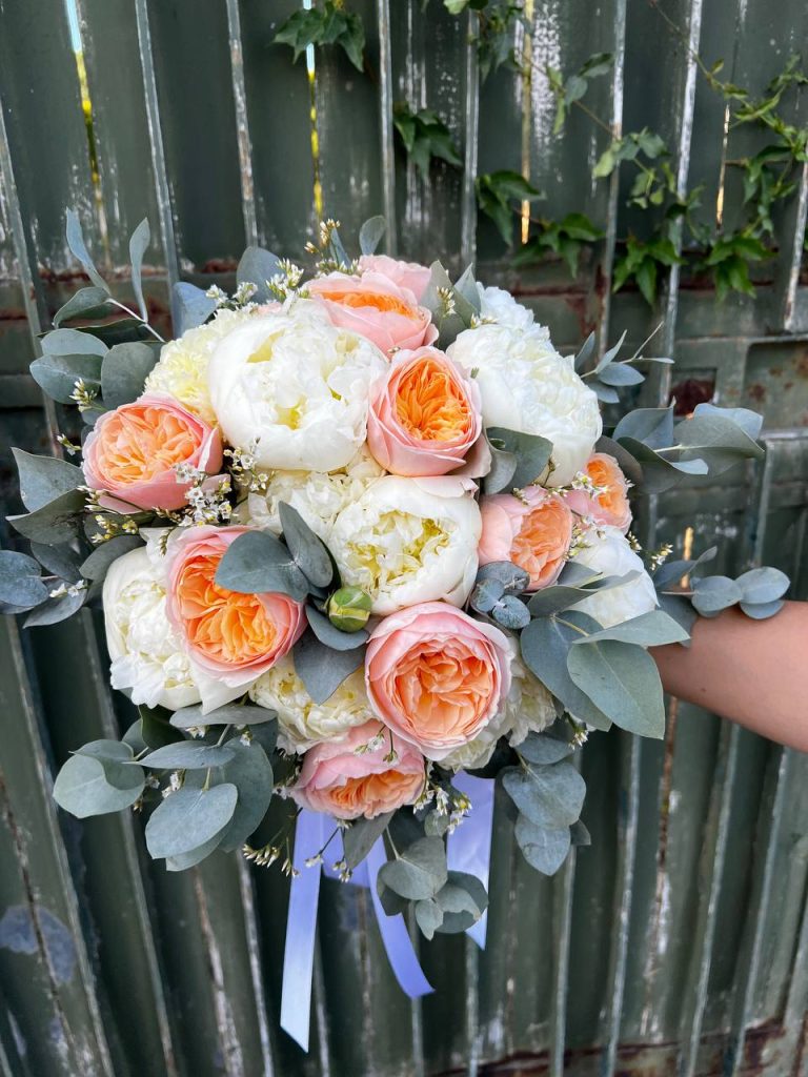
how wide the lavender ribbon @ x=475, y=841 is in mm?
around 32 mm
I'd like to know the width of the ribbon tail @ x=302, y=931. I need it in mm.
around 21 mm
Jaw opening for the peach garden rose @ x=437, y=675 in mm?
around 81 mm
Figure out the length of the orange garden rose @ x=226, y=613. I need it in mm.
around 86 mm
